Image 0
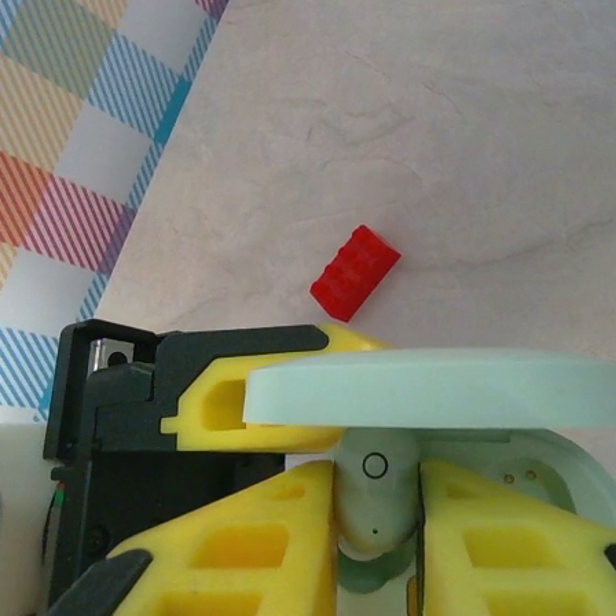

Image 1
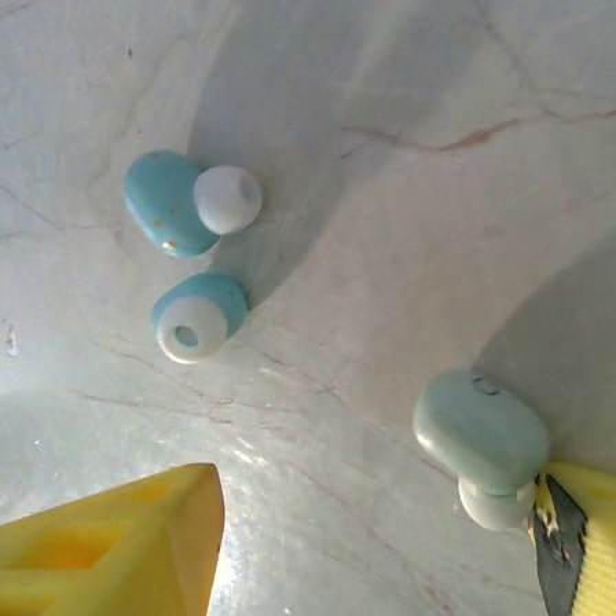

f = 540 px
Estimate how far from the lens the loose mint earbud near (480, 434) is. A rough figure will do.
8 centimetres
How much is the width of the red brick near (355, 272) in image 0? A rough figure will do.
4 centimetres
